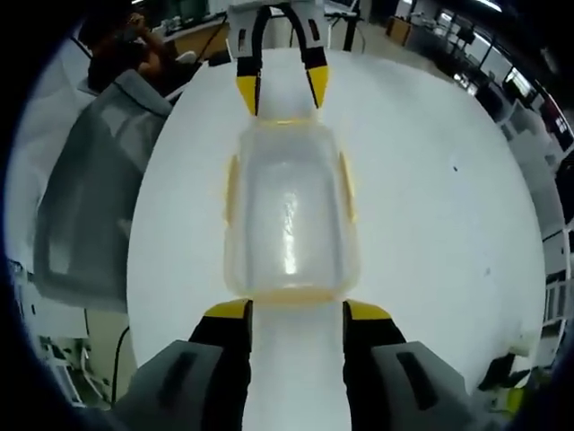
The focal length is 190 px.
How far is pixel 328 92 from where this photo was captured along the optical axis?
321 millimetres

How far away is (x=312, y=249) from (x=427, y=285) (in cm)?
16.6

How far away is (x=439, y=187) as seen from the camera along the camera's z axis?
0.818 feet

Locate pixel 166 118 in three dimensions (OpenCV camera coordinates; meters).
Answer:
(-0.298, -0.232, 0.321)

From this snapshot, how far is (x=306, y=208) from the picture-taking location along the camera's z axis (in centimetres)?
23.3

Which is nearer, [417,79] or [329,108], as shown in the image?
[329,108]

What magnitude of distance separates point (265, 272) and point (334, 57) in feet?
1.923

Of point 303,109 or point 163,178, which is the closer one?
point 163,178

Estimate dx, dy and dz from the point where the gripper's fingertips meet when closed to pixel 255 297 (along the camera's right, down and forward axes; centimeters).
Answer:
(-5.6, 3.3, 6.8)

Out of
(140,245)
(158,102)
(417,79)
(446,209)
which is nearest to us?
(140,245)

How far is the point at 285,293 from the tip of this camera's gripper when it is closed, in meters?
0.079

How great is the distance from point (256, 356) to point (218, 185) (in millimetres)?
224

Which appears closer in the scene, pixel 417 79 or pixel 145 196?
pixel 145 196

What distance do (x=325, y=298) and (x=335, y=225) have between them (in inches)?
3.42

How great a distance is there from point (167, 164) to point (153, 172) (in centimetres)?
3.1

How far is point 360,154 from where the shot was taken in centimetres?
26.4

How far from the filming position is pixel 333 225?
226 millimetres

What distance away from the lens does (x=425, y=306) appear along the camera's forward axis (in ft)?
0.615

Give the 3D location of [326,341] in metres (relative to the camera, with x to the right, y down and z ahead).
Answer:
(0.036, 0.138, 0.179)

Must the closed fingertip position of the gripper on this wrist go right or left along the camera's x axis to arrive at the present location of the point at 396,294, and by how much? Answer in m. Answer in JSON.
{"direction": "right", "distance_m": 0.114}

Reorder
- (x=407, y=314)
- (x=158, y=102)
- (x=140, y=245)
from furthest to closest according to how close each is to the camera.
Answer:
(x=158, y=102)
(x=140, y=245)
(x=407, y=314)

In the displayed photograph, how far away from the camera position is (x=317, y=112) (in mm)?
296

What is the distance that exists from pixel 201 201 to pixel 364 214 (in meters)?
0.217

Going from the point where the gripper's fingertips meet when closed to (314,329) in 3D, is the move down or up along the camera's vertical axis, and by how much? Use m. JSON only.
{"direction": "down", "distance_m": 0.068}

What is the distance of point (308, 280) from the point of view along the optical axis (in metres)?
0.204

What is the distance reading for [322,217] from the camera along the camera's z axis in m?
0.229

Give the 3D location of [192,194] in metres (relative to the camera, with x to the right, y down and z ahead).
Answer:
(-0.145, -0.034, 0.240)
